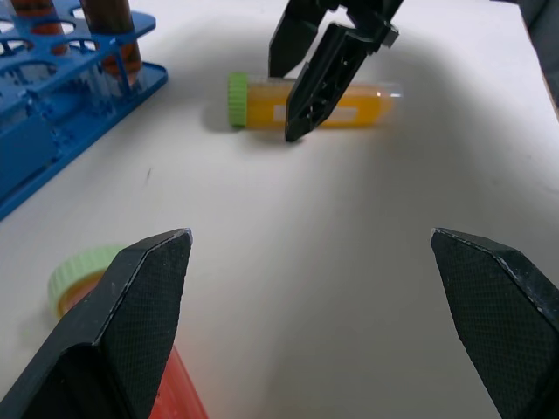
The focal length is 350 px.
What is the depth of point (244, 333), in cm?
13.9
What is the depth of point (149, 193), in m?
0.192
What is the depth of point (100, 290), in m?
0.065
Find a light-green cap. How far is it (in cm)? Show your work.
Location: (238, 89)
Edges: (238, 72), (238, 127)
Size in pixels = 127 - 72 = 55 px
True size ≈ 3.4 cm
Distance from the camera = focal length · true size / size in pixels = 350 · 3.4 / 55 = 21.6 cm
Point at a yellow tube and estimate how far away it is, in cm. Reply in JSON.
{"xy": [257, 98], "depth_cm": 22.3}
